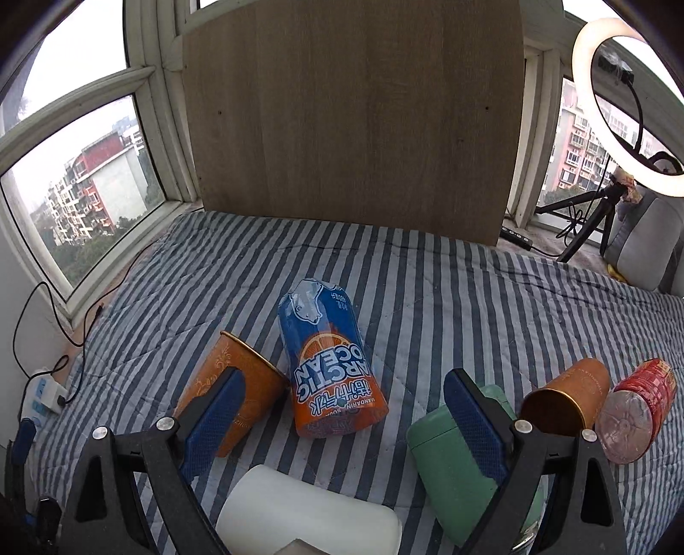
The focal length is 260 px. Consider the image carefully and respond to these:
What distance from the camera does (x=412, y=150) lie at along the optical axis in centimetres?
30.9

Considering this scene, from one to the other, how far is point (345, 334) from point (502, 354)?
0.541 ft

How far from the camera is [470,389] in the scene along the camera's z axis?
0.089m

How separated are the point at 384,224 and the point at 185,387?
13.61 inches

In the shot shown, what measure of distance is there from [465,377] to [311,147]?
0.370 metres

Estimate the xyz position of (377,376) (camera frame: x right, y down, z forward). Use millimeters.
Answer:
(30, 71, 224)

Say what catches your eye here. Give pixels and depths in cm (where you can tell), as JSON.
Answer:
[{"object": "orange-and-blue soda bottle", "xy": [329, 363], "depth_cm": 17.2}, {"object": "cream cup", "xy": [308, 512], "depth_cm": 10.3}, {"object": "green cup", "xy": [449, 465], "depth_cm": 12.0}, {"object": "red bottle", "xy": [637, 410]}, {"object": "orange patterned cup", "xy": [259, 387], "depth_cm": 17.6}, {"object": "copper cup", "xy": [564, 399]}]

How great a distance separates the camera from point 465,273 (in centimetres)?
30.0

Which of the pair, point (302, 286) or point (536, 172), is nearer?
point (302, 286)

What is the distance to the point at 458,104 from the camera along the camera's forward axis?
0.247m

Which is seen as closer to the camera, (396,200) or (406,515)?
(406,515)

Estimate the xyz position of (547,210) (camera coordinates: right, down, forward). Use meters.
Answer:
(0.378, -0.159, 0.360)

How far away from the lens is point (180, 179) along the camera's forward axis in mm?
497

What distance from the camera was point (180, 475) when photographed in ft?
0.153

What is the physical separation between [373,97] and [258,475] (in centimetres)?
40.6

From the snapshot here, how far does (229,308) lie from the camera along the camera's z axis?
0.288m

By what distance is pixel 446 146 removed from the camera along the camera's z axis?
29.0cm
